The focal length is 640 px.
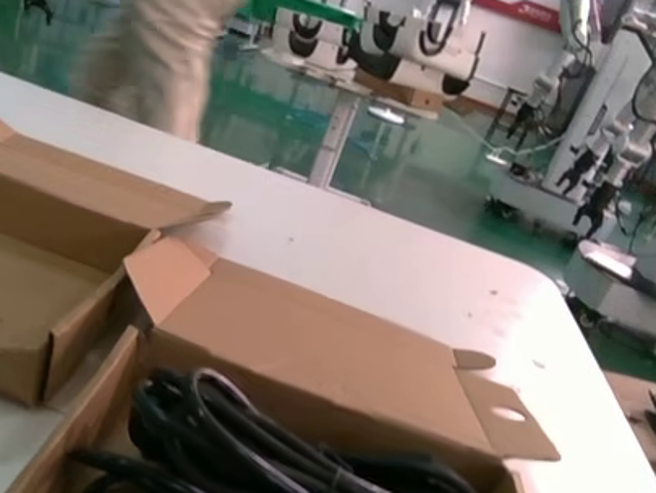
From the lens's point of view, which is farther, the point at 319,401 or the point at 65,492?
the point at 319,401

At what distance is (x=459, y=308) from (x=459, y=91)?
1283mm

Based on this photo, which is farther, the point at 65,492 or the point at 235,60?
the point at 235,60

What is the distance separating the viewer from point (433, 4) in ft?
16.83

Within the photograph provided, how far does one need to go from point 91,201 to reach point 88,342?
161 millimetres

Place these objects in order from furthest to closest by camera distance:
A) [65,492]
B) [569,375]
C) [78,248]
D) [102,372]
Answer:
[569,375]
[78,248]
[102,372]
[65,492]

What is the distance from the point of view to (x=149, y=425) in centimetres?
27.6

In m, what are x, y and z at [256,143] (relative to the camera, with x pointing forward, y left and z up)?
(3.420, 0.386, 0.551)

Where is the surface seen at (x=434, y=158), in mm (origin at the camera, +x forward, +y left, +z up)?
(4431, -722, 599)

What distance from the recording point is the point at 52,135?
735 mm

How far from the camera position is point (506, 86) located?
17.331 ft

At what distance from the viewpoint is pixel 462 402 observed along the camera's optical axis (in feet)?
1.49

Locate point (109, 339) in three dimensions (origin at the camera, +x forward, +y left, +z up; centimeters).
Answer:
(43.1, 15.3, -6.5)

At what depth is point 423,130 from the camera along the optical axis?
5233 millimetres

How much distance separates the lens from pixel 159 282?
1.411 ft

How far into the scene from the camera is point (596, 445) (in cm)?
53.7

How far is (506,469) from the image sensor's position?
0.38 meters

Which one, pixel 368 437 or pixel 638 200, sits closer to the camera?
pixel 368 437

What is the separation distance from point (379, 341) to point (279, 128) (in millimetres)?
3362

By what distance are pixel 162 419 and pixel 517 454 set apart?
0.23m

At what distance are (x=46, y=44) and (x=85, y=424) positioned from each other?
13.271 ft

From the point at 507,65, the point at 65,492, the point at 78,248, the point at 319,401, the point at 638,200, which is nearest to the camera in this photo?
the point at 65,492

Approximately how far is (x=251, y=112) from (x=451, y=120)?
206.1cm
